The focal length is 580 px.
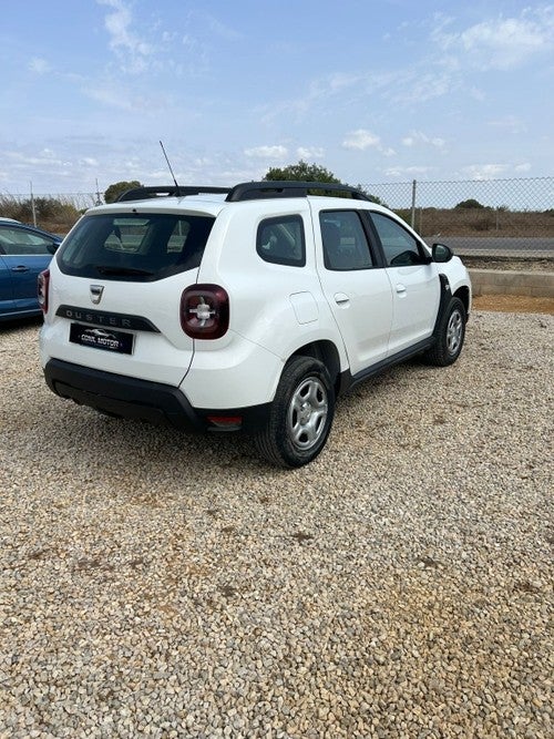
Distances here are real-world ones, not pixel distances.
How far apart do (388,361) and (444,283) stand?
1341 millimetres

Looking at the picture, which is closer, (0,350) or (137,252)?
(137,252)

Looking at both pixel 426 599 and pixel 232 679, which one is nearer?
pixel 232 679

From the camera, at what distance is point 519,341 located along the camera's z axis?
7008 mm

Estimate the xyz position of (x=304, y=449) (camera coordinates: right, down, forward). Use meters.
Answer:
(0.17, 0.51, 3.71)

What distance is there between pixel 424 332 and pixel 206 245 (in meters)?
2.87

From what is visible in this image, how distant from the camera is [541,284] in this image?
32.4 ft

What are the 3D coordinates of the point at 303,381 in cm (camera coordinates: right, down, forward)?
(16, 8, 358)

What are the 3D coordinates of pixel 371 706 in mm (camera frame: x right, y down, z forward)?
(327, 1164, 2006)

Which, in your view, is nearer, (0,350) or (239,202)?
(239,202)

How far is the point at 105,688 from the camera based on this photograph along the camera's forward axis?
6.83ft

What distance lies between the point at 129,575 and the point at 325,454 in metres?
1.66

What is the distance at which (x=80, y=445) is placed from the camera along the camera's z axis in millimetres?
4117

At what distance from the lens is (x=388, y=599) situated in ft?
8.29

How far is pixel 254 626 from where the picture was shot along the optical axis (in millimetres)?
2381

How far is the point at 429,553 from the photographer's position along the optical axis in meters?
2.86

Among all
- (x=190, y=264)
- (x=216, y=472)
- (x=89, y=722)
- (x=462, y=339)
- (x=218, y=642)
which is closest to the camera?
(x=89, y=722)

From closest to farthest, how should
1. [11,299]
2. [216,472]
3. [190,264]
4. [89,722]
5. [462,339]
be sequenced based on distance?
[89,722], [190,264], [216,472], [462,339], [11,299]

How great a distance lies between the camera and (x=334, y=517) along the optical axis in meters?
3.18

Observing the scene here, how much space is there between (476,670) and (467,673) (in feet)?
0.14

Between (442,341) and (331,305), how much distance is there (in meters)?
2.30

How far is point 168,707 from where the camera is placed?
2.01 m

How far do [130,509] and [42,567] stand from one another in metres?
0.61
